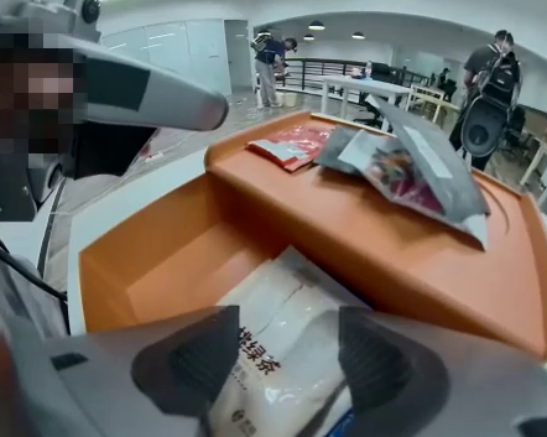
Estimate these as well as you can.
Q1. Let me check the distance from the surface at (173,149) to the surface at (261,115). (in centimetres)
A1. A straight line from the surface at (173,149) to the surface at (261,115) would be 166.9 centimetres long.

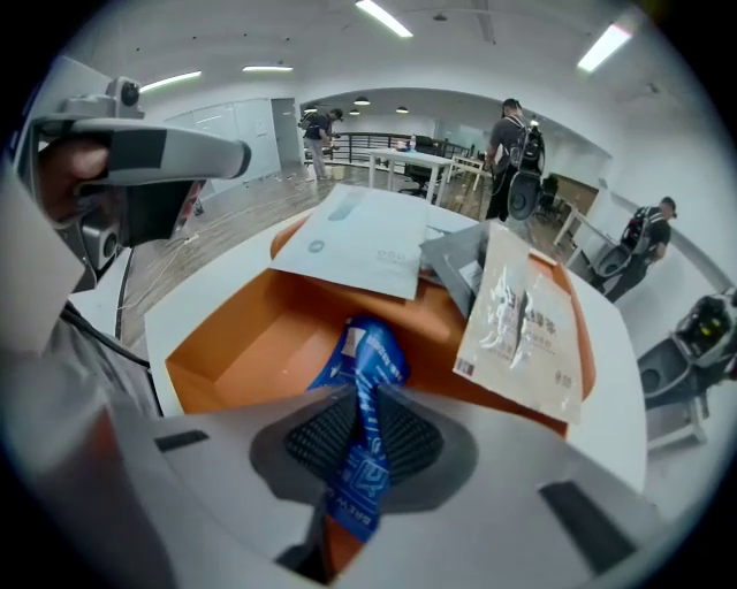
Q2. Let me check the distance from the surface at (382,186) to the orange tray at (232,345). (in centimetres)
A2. A straight line from the surface at (382,186) to the orange tray at (232,345) would be 344.6 centimetres long.

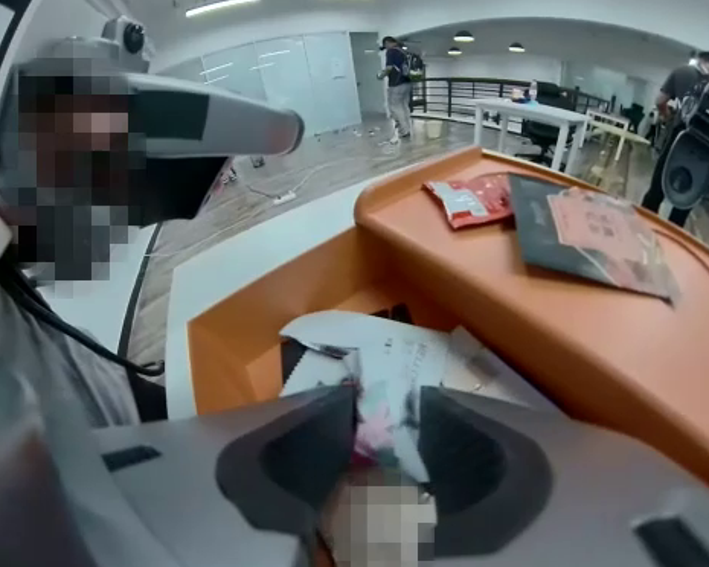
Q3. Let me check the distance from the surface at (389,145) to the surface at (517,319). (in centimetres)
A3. A straight line from the surface at (389,145) to the surface at (517,319) would be 381.7 centimetres long.

